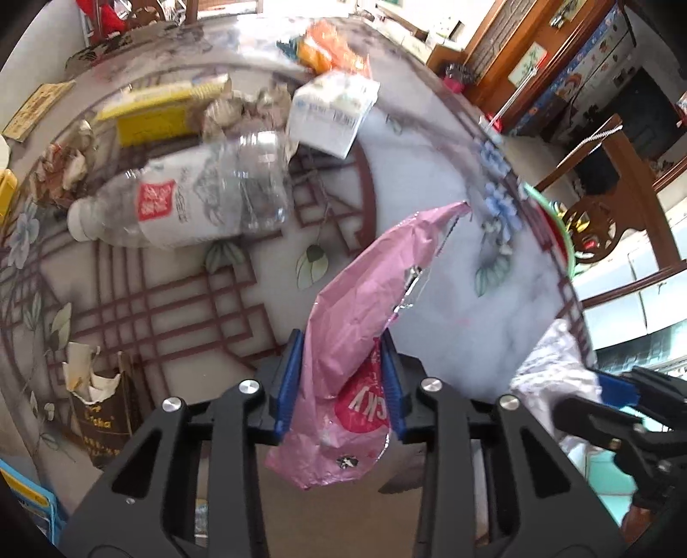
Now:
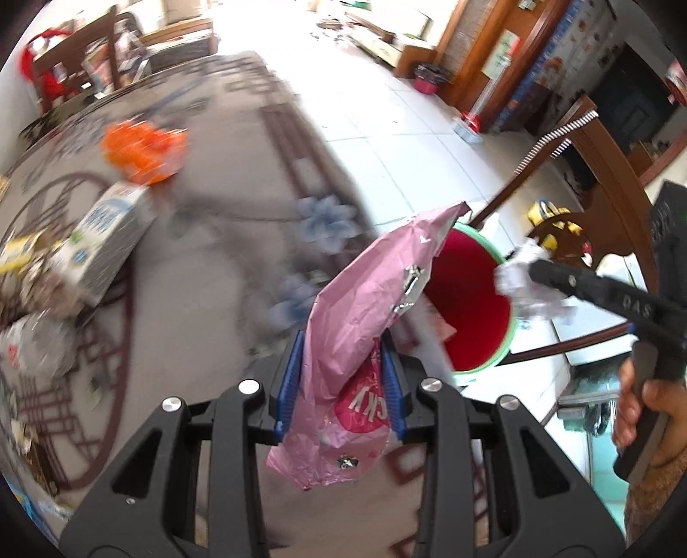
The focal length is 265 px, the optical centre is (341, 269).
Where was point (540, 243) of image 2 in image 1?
[575, 219]
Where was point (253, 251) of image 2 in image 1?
[460, 160]
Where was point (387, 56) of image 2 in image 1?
[417, 52]
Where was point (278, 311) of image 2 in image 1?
[489, 202]
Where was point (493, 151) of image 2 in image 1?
[511, 152]
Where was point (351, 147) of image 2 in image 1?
hidden
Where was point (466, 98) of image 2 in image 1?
[491, 100]
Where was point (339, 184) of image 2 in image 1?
[488, 136]
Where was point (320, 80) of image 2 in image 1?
hidden
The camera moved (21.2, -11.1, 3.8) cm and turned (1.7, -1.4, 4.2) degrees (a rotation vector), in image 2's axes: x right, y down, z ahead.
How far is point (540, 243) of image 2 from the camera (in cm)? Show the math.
Match in image 1: (575, 219)
Lens distortion: too large to triangulate
Depth by eye ≈ 42.9 cm
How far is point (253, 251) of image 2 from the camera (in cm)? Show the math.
Match in image 1: (460, 160)
Lens distortion: too large to triangulate
Depth by eye ≈ 22.6 cm
